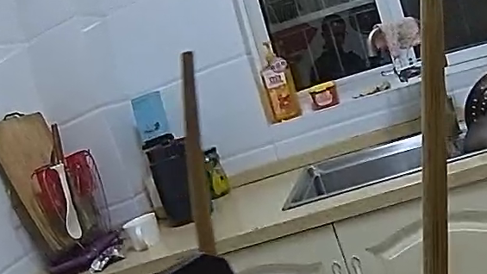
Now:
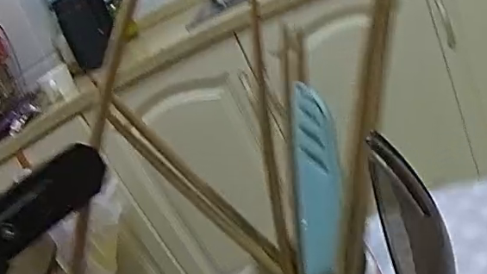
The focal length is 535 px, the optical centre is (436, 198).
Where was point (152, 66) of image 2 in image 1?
[246, 244]
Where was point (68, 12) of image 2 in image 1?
[161, 159]
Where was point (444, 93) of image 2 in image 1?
out of view
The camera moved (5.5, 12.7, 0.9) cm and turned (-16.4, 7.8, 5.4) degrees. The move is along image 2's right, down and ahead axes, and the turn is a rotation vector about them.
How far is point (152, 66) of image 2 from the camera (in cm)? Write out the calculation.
Match in image 1: (246, 244)
Lens distortion: too large to triangulate
Depth ≈ 106.3 cm
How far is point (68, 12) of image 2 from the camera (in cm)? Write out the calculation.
Match in image 1: (161, 159)
Lens distortion: too large to triangulate
Depth ≈ 112.3 cm
